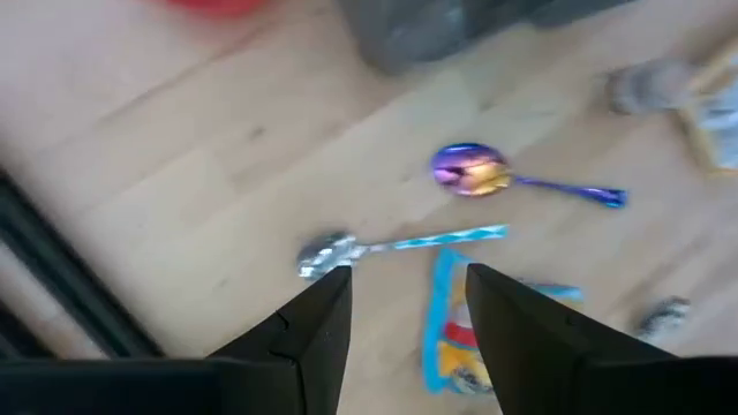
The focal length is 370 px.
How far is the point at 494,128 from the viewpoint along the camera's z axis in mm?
313

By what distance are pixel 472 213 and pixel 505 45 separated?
0.465 feet

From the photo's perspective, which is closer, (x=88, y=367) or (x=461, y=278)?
(x=88, y=367)

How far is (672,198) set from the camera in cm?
36.5

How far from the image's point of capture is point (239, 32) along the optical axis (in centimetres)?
26.0

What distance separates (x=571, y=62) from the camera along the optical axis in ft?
1.058

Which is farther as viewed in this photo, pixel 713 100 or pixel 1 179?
pixel 713 100

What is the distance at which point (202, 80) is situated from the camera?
258 millimetres

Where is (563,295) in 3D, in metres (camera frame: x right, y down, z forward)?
(0.163, 0.072, 0.316)

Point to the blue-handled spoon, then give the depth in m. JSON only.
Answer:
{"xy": [398, 244], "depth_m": 0.305}

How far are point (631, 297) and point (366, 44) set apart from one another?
1.147ft

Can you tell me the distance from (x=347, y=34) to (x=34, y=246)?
9.99 inches

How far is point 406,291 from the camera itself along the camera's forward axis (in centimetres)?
31.3

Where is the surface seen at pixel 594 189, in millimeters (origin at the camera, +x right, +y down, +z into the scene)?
(204, -20, 340)

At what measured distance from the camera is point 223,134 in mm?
266

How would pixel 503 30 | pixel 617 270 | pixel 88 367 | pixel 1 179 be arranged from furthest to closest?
pixel 617 270 → pixel 503 30 → pixel 1 179 → pixel 88 367

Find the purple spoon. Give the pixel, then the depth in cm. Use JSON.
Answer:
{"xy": [519, 180], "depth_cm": 32.4}

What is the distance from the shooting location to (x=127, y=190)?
10.08 inches

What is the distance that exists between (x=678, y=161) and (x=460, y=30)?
0.845 feet
